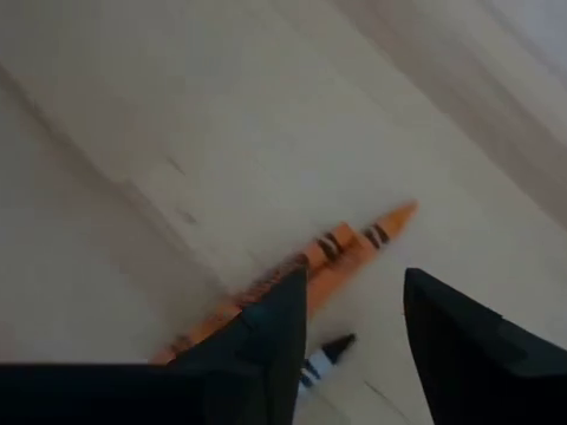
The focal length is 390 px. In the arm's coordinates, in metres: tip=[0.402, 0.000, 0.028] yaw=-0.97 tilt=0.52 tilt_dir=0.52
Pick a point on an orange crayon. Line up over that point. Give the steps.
Orange crayon: pixel (332, 278)
Spot straight below the gripper: (346, 278)
Gap right in the picture: about -0.006 m
Gap up in the picture: about 0.000 m
Picture right, in the arm's axes = (cos(yaw), sin(yaw)) = (cos(-0.97), sin(-0.97)) = (0.565, -0.825)
Picture up, in the arm's axes = (-sin(yaw), cos(yaw)) = (0.825, 0.565)
Move = gap right * picture right + gap up * picture up = -0.006 * (0.565, -0.825) + 0.000 * (0.825, 0.565) = (-0.003, 0.005) m
Target = tip + move = (0.402, 0.000) + (-0.003, 0.005) = (0.399, 0.005) m
Distance to move = sqrt((-0.003)^2 + 0.005^2) = 0.006 m
Lined up already (within 0.02 m)? 0.006 < 0.02, so yes
